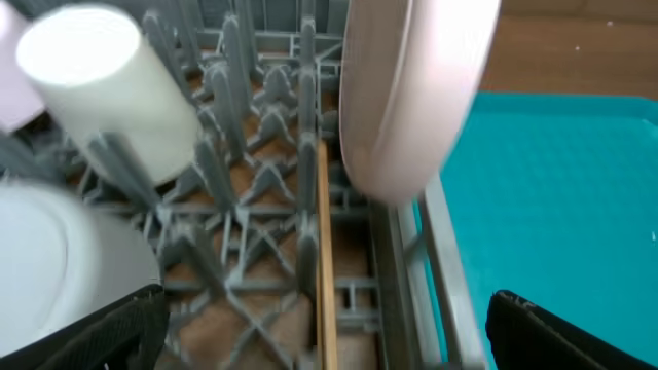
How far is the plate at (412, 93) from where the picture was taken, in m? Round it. 0.11 m
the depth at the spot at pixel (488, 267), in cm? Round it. 24 cm
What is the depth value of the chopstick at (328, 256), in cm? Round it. 19 cm
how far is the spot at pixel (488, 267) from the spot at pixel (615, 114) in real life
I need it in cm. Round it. 24 cm
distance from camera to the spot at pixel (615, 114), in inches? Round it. 13 in
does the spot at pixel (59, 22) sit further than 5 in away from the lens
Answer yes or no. Yes
